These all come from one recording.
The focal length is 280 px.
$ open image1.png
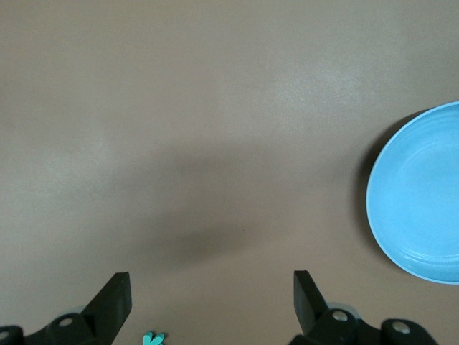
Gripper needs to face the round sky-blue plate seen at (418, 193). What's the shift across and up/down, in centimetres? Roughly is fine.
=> right 22; up 2
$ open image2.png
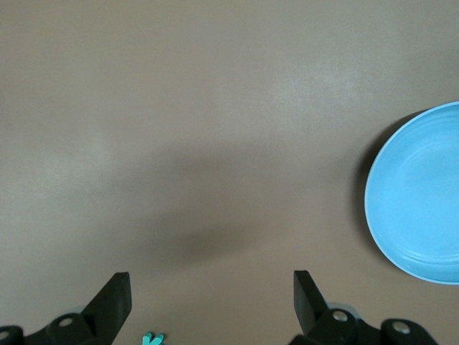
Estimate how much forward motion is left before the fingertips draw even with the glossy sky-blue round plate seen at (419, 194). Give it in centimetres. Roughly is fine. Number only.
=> 15
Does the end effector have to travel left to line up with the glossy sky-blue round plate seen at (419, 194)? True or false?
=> false
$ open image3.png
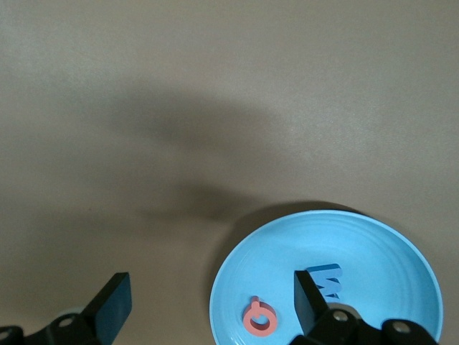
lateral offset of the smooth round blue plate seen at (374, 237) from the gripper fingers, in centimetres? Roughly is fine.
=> right 13
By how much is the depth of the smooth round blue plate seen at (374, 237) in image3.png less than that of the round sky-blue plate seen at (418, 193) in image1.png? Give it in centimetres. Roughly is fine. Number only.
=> 7
